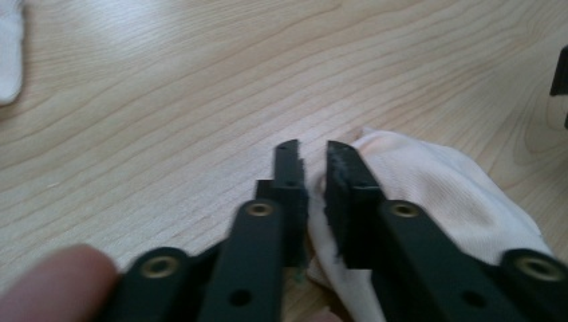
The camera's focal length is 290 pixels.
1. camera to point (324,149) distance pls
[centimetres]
About 12.6 cm from the camera.
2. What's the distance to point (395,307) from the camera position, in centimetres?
6.3 cm.
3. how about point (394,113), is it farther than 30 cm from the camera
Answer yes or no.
No
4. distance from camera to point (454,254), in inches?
2.2 in.
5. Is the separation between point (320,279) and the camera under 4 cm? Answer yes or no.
No
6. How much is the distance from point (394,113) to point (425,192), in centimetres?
Straight line: 5.5 cm.
